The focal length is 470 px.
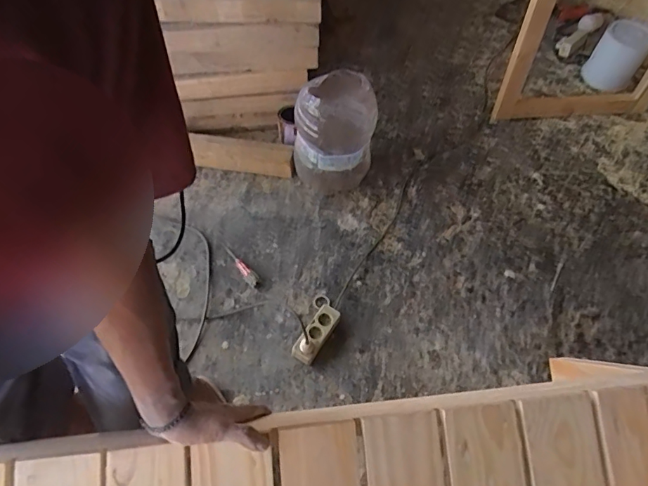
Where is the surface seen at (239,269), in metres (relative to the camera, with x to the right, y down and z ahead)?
(-0.245, 0.076, 1.352)

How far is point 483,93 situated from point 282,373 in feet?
4.418

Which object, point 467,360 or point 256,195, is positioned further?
point 256,195

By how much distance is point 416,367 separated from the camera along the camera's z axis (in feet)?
3.976

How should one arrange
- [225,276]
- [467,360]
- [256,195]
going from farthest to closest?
[256,195], [225,276], [467,360]

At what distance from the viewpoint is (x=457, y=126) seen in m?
1.711

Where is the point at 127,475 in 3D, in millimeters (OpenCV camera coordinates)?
(-222, 263, 529)

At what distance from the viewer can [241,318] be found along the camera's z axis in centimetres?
128.0

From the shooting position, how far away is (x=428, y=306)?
129.4 centimetres

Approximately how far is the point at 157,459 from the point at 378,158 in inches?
52.20

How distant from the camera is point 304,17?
1511mm

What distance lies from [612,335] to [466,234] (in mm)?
476

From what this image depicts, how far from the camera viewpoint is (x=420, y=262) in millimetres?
1377

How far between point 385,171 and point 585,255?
0.692m

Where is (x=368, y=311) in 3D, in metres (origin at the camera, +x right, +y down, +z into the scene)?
(0.123, 0.189, 1.288)

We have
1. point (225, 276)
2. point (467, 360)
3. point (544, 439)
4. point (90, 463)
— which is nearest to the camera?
point (90, 463)

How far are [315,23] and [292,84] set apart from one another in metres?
0.207

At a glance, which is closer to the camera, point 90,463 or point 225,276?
point 90,463

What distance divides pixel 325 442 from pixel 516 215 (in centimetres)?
117.5

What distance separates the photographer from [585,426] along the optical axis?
589mm

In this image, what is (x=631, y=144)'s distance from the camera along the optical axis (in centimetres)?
167.7

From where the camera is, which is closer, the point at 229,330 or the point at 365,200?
the point at 229,330

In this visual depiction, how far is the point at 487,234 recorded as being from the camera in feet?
4.736
